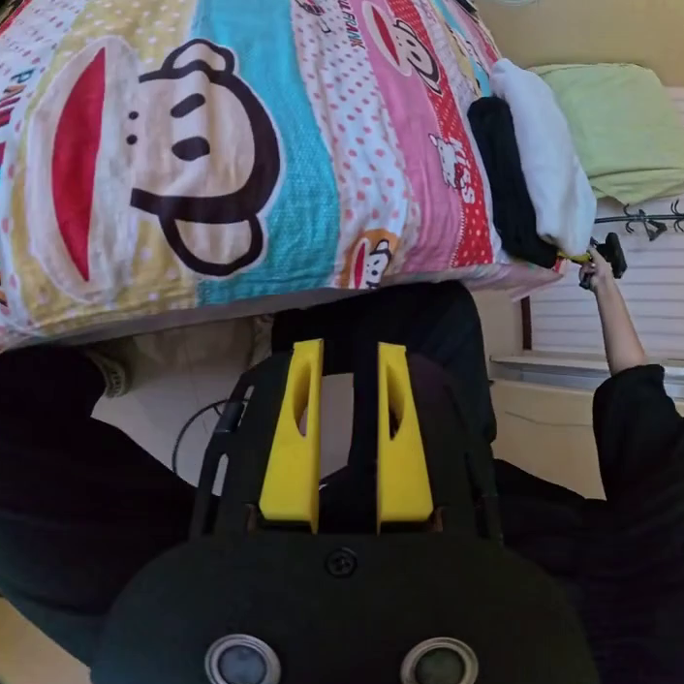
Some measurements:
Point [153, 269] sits 12.3 centimetres from the camera.
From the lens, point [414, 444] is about 7.7 centimetres away.
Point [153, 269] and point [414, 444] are 14.7 centimetres apart.
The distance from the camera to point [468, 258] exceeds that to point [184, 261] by 19.9 centimetres.
